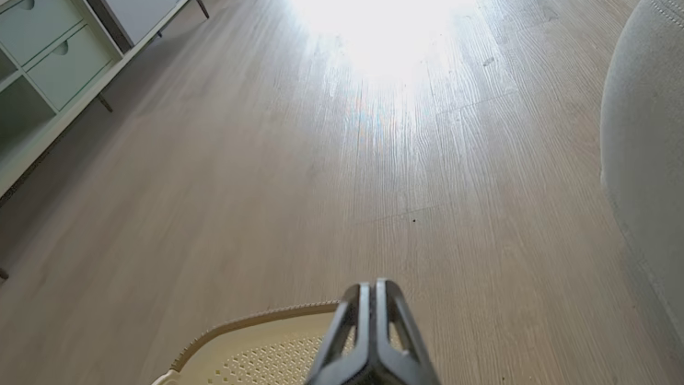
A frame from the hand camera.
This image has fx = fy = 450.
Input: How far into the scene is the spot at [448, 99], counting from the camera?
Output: From the viewpoint of this photo, the spot at [448, 99] is 100.3 centimetres away.
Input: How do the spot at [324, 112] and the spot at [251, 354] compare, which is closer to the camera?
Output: Of the two, the spot at [324, 112] and the spot at [251, 354], the one nearest the camera is the spot at [251, 354].
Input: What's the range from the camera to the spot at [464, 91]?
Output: The spot at [464, 91] appears at a camera distance of 100.2 centimetres.
